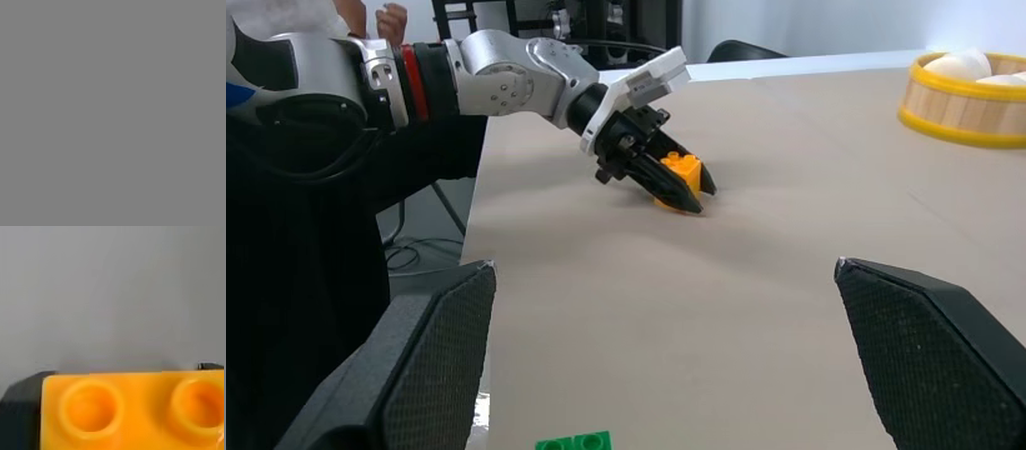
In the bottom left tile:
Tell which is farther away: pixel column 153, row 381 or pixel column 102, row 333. pixel column 102, row 333
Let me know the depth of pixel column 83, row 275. 5.1 in, roughly.
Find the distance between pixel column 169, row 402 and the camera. Roughly 2.8 in from the viewpoint.
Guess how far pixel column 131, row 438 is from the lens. It's about 2.7 in away.
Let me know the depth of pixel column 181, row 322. 4.7 in, roughly.
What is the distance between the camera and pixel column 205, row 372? Looks like 2.8 in.
